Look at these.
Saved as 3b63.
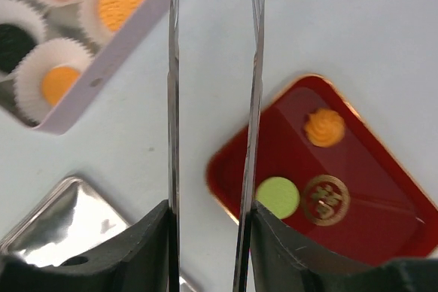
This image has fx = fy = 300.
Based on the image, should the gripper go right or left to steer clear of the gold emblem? left
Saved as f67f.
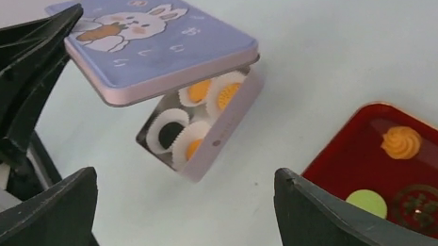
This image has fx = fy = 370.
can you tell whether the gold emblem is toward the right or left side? right
